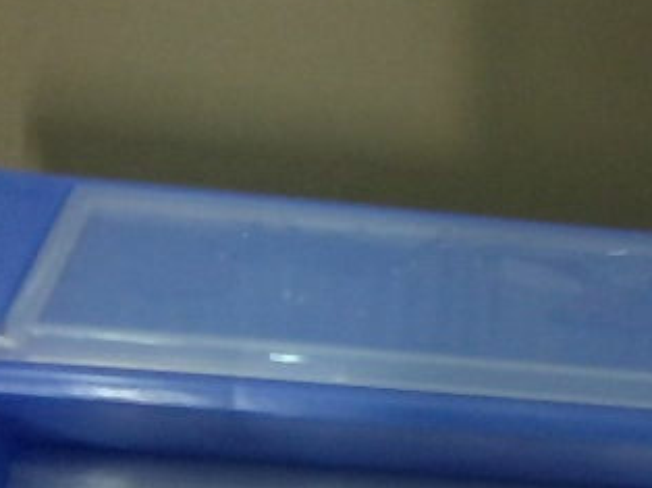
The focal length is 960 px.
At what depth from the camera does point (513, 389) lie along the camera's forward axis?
137 millimetres

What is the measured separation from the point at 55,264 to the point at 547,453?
0.08 metres

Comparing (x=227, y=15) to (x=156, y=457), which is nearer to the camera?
(x=156, y=457)

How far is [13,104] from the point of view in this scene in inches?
8.00

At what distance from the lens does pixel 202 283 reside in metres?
0.14

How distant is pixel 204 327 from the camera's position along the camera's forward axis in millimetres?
137

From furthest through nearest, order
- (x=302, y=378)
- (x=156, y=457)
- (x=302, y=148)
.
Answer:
(x=302, y=148) > (x=156, y=457) > (x=302, y=378)

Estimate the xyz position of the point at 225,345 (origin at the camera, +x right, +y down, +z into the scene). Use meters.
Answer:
(-0.014, 0.014, 0.136)

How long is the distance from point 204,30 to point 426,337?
95 millimetres

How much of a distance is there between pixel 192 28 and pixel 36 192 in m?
0.06

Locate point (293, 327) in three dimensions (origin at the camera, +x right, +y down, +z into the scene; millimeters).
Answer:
(-5, 12, 139)

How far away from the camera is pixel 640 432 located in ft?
0.45

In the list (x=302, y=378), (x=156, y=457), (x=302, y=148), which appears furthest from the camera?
(x=302, y=148)

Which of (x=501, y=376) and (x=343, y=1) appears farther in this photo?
(x=343, y=1)

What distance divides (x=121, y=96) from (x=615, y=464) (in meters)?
0.12

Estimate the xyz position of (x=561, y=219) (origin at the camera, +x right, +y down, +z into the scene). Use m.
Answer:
(0.050, -0.005, 0.205)

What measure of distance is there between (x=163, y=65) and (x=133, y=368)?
0.09 m

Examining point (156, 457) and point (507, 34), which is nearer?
point (156, 457)

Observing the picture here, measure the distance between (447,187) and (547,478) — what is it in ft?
0.22

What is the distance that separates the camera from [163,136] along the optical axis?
20.3 cm

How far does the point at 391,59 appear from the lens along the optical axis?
204 millimetres

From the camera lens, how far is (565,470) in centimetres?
16.2

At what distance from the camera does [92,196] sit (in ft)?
0.51
